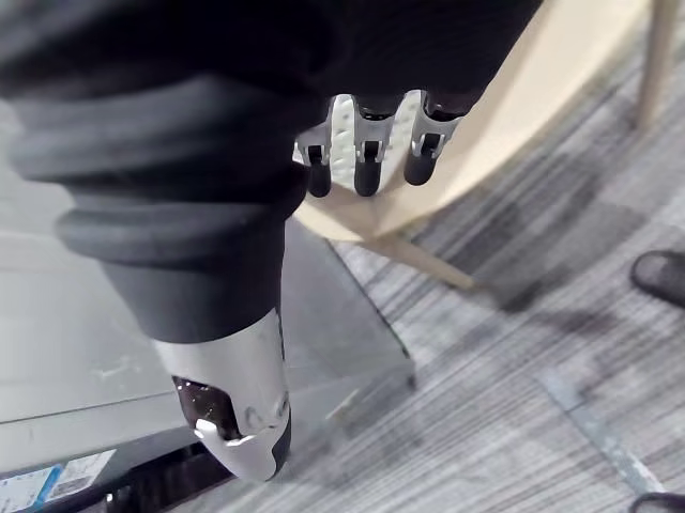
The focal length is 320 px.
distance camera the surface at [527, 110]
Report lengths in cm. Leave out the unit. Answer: 18.8
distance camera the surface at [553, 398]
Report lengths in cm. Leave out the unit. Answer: 51.4
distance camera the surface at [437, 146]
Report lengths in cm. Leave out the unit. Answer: 14.9
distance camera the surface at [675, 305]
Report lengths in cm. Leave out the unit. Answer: 44.2
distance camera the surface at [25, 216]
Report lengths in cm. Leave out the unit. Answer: 34.2
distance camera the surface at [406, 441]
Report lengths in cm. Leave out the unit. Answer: 64.9
